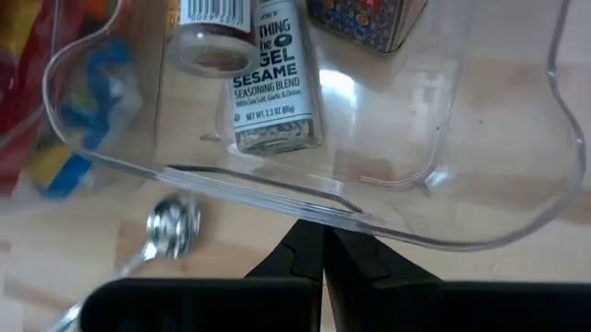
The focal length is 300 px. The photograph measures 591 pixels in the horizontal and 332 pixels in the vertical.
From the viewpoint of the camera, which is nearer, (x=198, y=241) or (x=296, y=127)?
(x=296, y=127)

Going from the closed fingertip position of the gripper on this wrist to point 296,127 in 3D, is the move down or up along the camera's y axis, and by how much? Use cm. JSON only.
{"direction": "up", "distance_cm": 3.9}

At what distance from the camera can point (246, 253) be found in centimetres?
20.3

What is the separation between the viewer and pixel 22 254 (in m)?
0.245

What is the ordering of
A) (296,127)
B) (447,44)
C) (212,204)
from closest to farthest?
(296,127), (447,44), (212,204)

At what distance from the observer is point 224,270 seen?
0.677ft

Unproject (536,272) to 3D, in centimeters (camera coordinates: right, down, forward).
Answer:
(13.4, 5.8, 16.5)

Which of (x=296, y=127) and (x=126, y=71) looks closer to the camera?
(x=296, y=127)

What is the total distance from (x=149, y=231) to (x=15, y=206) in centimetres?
14.3

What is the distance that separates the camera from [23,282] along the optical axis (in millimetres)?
244

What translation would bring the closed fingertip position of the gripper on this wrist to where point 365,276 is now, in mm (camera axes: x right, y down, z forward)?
(3, 3, -49)

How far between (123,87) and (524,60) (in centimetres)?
24.5

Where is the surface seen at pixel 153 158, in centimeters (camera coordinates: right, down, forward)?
(-10.5, -0.7, 22.1)

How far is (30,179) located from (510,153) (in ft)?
0.856

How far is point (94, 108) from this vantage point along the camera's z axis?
179 millimetres

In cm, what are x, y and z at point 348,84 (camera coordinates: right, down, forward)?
(3.3, -5.3, 19.0)

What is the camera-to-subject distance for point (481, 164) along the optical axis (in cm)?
17.4

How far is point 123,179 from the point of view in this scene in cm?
22.7

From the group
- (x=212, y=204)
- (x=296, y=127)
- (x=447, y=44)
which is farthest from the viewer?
(x=212, y=204)

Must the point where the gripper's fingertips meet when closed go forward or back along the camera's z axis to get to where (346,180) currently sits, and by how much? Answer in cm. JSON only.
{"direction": "forward", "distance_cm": 8.0}

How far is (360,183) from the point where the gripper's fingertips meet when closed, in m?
0.084

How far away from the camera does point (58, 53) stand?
0.519 ft

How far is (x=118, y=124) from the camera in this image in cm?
20.6

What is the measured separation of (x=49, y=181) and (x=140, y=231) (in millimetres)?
75

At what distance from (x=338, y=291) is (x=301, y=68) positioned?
114 millimetres

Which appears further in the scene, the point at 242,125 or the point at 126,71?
the point at 126,71

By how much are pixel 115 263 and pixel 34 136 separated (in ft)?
0.380
